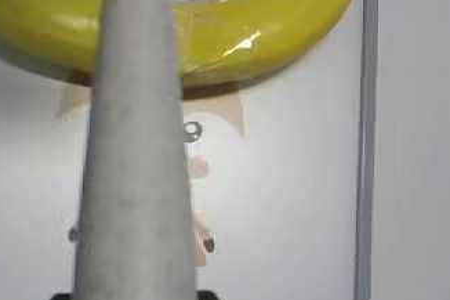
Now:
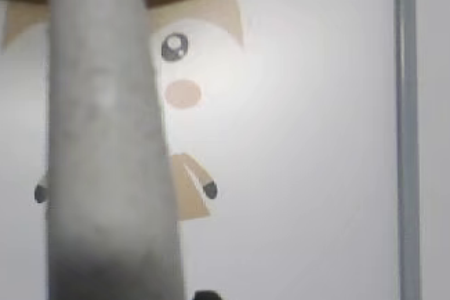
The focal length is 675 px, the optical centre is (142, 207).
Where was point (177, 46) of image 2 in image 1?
[193, 131]
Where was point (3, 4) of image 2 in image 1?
[62, 85]
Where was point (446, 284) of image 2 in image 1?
out of view
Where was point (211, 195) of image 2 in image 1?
[209, 249]
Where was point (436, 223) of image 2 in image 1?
[382, 294]
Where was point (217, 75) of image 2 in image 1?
[222, 158]
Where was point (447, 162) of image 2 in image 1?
[393, 247]
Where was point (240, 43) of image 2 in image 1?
[242, 137]
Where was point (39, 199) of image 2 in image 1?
[71, 239]
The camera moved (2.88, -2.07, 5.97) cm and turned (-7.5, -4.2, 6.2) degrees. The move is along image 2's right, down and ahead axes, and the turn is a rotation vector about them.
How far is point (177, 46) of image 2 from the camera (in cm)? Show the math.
In image 1: (193, 131)
Lens distortion: small
Corrected for the turn = (193, 131) rotated by (7.5, 4.2, -6.2) degrees = (231, 31)
Disparity in x = 231 - 177 = 54 px
Pixels from centre = 231 - 142 = 89 px
Depth = (focal length * move right - pixels from centre * move ahead) / disparity = (675 * 2.88 - 89 * 5.97) / 54 = (1944 - 531.33) / 54 = 1412.67 / 54 = 26.2 cm
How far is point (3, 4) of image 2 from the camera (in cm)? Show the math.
In image 1: (62, 85)
Lens distortion: small
Corrected for the turn = (62, 85) rotated by (7.5, 4.2, -6.2) degrees = (92, -1)
Disparity in x = 92 - 3 = 89 px
Pixels from centre = 92 - 142 = -50 px
Depth = (focal length * move right - pixels from centre * move ahead) / disparity = (675 * 2.88 - (-50) * 5.97) / 89 = (1944 - (-298.5)) / 89 = 2242.5 / 89 = 25.2 cm
